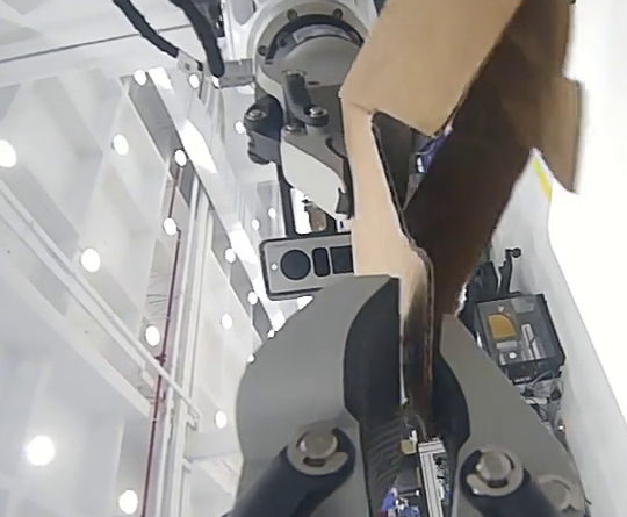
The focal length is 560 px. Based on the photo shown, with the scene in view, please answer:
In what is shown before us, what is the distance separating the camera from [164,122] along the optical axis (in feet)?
25.865

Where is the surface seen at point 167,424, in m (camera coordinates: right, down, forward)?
(-1.625, 1.849, 6.317)

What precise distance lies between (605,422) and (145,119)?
6.953 m

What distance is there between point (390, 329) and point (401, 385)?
0.013 m

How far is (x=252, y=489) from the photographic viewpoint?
0.278 feet

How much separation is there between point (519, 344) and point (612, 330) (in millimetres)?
2591

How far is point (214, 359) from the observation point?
7.095 meters

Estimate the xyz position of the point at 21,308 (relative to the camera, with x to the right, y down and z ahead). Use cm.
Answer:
(-275.7, 48.7, 567.8)

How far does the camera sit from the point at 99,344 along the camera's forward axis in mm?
6379

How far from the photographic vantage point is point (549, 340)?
2924mm

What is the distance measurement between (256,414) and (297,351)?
0.048 ft

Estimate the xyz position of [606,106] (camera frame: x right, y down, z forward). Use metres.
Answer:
(0.276, -0.147, 0.507)

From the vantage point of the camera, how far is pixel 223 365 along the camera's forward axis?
7.120 m

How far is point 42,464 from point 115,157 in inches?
145.68

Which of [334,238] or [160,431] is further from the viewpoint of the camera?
[160,431]

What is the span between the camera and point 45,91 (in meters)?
6.667

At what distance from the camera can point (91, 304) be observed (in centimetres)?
631.9

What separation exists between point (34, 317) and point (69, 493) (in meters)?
1.720

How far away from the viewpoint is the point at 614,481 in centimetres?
224.1
